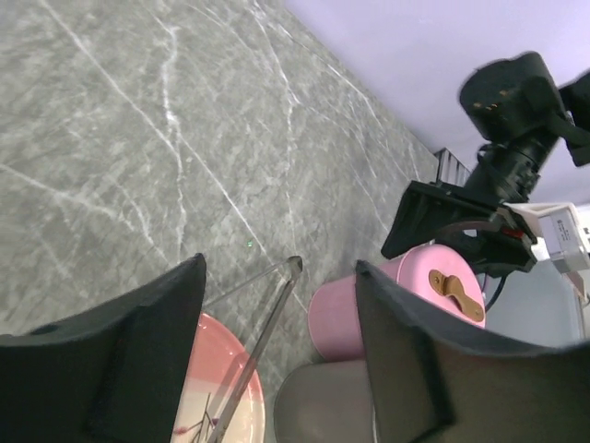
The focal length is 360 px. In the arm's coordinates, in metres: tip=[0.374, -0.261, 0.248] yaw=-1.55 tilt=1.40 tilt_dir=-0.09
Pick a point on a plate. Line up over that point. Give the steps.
Plate: pixel (219, 357)
Spot straight below the gripper: (149, 343)
Gap right in the image ≈ 0.066 m
Gap up in the image ≈ -0.007 m
Image right, in the arm's axes = (cos(yaw), sin(yaw)) = (cos(-1.55), sin(-1.55)) = (0.021, -1.000)
Image up, in the arm's axes = (-sin(yaw), cos(yaw)) = (1.000, 0.021)
Move = gap right * image right + gap up * image up = 0.066 * (0.021, -1.000) + (-0.007) * (1.000, 0.021) = (-0.006, -0.066) m
Goal = tip + move = (0.374, -0.261) + (-0.006, -0.066) = (0.368, -0.327) m
Length of the move = sqrt((-0.006)^2 + (-0.066)^2) = 0.066 m
Already lined up (within 0.02 m)? 0.066 >= 0.02, so no
